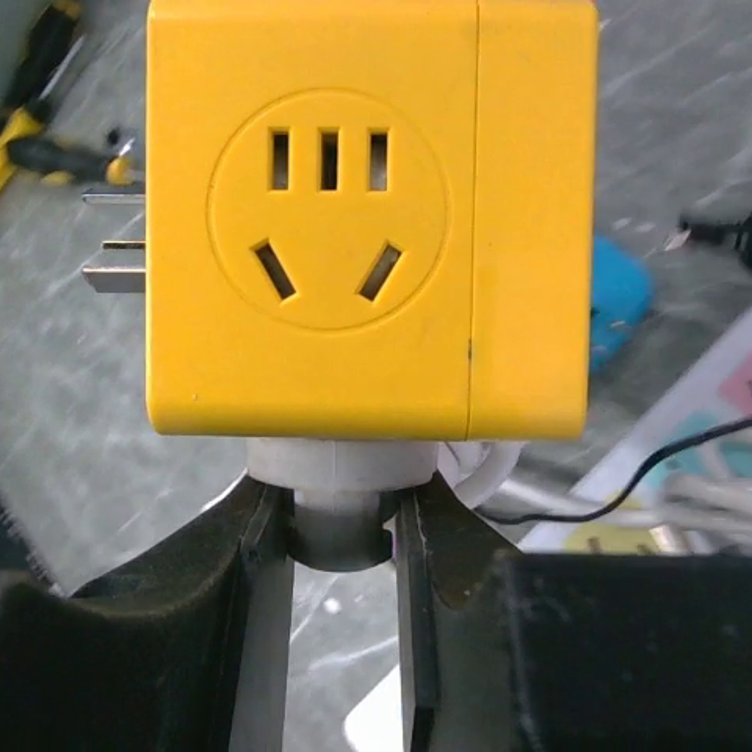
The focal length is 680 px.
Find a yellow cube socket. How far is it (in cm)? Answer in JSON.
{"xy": [370, 129], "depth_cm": 8.5}
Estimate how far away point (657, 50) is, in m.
0.30
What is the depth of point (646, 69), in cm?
30.6
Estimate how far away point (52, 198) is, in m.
0.46
